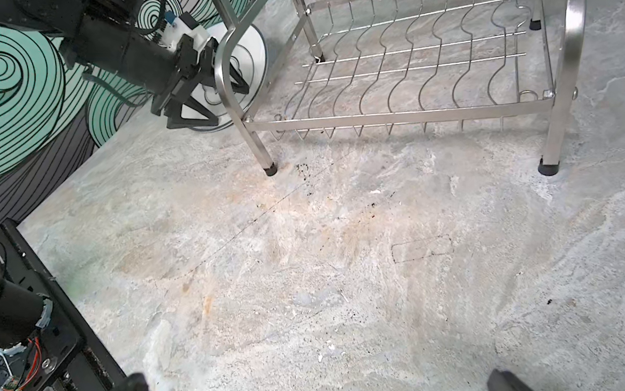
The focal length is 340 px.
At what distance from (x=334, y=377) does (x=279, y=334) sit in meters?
0.07

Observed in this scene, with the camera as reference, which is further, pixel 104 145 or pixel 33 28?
pixel 104 145

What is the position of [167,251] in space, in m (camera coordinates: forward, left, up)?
(0.435, 0.184, -0.067)

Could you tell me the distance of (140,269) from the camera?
1.422 feet

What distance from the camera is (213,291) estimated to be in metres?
0.37

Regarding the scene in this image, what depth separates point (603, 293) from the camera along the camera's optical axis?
0.24m

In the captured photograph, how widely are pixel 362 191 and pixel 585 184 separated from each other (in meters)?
0.20

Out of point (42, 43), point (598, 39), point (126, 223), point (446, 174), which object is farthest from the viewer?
point (42, 43)

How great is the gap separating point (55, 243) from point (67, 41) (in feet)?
1.00

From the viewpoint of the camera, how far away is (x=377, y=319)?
0.959 ft

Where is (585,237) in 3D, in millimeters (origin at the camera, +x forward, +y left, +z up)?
(271, -221, -32)

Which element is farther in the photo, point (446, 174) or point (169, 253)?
point (169, 253)

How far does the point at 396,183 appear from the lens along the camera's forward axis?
1.213 ft

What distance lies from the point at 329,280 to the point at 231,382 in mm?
123

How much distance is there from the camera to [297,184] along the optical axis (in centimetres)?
42.3

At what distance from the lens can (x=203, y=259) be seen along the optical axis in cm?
40.6

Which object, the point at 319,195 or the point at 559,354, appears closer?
the point at 559,354

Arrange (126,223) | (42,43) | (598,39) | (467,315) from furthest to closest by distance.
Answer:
1. (42,43)
2. (126,223)
3. (598,39)
4. (467,315)

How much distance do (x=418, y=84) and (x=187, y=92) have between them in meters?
0.31

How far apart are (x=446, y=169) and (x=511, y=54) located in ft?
0.62

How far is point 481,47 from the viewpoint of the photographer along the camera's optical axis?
1.474 feet

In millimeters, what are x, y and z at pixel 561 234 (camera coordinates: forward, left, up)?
(279, -207, -30)

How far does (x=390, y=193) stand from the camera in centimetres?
36.4
